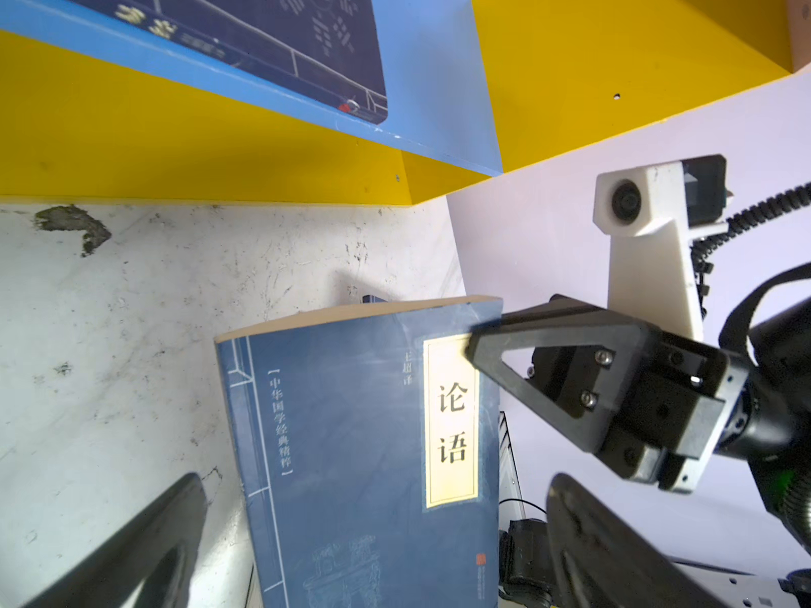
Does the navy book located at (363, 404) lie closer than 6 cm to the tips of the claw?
no

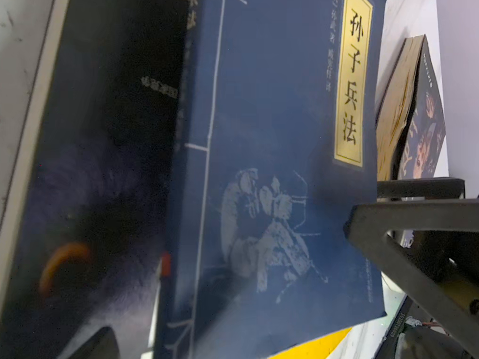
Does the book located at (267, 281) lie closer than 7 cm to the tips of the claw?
yes

